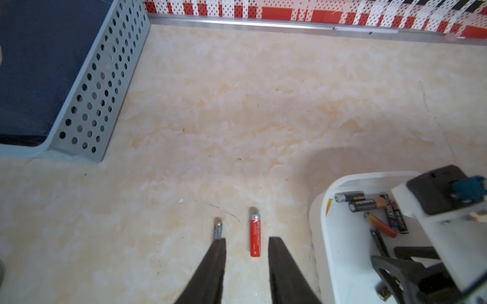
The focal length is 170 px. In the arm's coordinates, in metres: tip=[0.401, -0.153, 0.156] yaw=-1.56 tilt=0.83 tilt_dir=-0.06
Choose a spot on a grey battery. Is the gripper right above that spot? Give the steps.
Grey battery: at (217, 231)
Where the gripper would land: (237, 230)
Offset right in the picture ~ -0.025 m
Offset up in the picture ~ -0.002 m
Picture right, in the arm's axes = (cos(yaw), sin(yaw)) = (cos(-1.56), sin(-1.56)) = (0.011, -1.000)
Picture up, in the arm's axes = (-sin(yaw), cos(yaw)) = (1.000, 0.011)
Move = offset right * picture right + offset up * picture up = -0.025 * (0.011, -1.000) + (-0.002) * (1.000, 0.011) = (-0.002, 0.025) m
New position = tip + move = (0.401, -0.153) + (-0.002, 0.025) = (0.399, -0.128) m
Distance to move = sqrt((-0.002)**2 + 0.025**2) = 0.025 m
Lined up (within 0.02 m)? 0.025 >= 0.02, so no
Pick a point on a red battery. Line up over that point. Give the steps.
Red battery: at (255, 235)
Where the gripper would land: (237, 230)
Offset right in the picture ~ 0.024 m
Offset up in the picture ~ -0.006 m
Picture right, in the arm's axes = (cos(yaw), sin(yaw)) = (cos(-1.56), sin(-1.56)) = (0.011, -1.000)
Picture up, in the arm's axes = (-sin(yaw), cos(yaw)) = (1.000, 0.011)
Move = offset right * picture right + offset up * picture up = 0.024 * (0.011, -1.000) + (-0.006) * (1.000, 0.011) = (-0.006, -0.024) m
New position = tip + move = (0.401, -0.153) + (-0.006, -0.024) = (0.395, -0.177) m
Distance to move = sqrt((-0.006)**2 + (-0.024)**2) = 0.025 m
Lined up before moving (within 0.02 m)? 0.025 >= 0.02, so no
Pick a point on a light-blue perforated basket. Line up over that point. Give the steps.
Light-blue perforated basket: at (97, 87)
Where the gripper would land: (237, 230)
Offset right in the picture ~ -0.187 m
Offset up in the picture ~ 0.165 m
Picture right, in the arm's axes = (cos(yaw), sin(yaw)) = (cos(-1.56), sin(-1.56)) = (0.011, -1.000)
Picture up, in the arm's axes = (-sin(yaw), cos(yaw)) = (1.000, 0.011)
Move = offset right * picture right + offset up * picture up = -0.187 * (0.011, -1.000) + 0.165 * (1.000, 0.011) = (0.163, 0.189) m
New position = tip + move = (0.401, -0.153) + (0.163, 0.189) = (0.564, 0.036) m
Distance to move = sqrt(0.163**2 + 0.189**2) = 0.250 m
Lined up before moving (within 0.02 m)? 0.250 >= 0.02, so no
